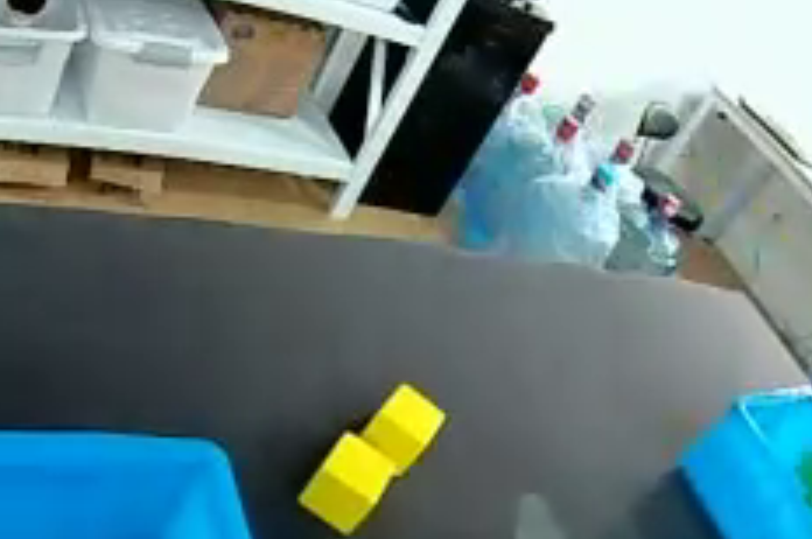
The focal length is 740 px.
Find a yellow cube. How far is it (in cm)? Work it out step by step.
Position in the image: (351, 477)
Edges: (322, 521), (373, 449)
Apparent span = sqrt((373 - 322)^2 + (521 - 449)^2) = 88 px
Real span ≈ 4.1 cm
Depth = focal length * real span / apparent span = 740 * 4.1 / 88 = 34.5 cm
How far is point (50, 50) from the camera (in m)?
1.319
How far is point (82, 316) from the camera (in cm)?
37.2
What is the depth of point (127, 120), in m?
1.530
